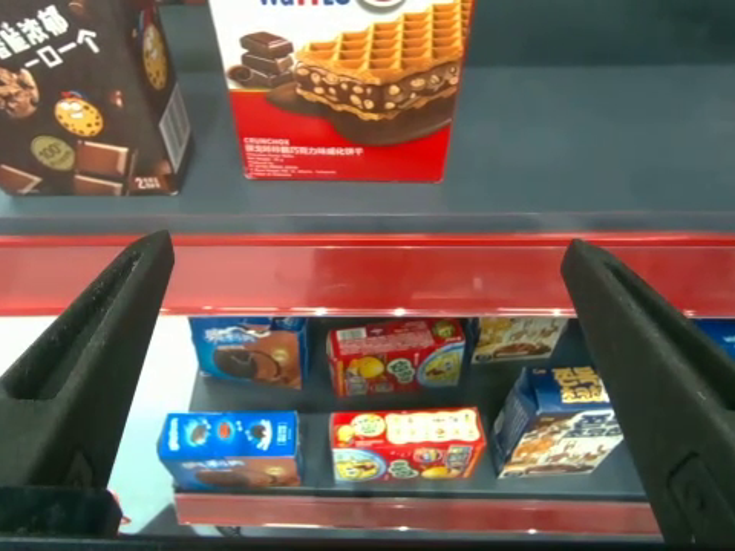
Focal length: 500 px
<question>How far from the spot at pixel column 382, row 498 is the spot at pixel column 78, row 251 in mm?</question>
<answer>396</answer>
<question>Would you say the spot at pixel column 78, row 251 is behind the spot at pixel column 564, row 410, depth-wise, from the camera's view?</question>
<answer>No</answer>
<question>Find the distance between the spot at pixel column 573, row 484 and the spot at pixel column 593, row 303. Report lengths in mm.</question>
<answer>468</answer>
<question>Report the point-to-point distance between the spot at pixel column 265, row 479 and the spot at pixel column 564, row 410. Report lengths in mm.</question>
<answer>280</answer>
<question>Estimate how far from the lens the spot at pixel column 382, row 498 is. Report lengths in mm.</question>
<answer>495</answer>
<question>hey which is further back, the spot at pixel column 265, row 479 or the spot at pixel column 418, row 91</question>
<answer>spot at pixel column 265, row 479</answer>
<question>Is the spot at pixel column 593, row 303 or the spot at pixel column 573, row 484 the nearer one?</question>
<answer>spot at pixel column 593, row 303</answer>
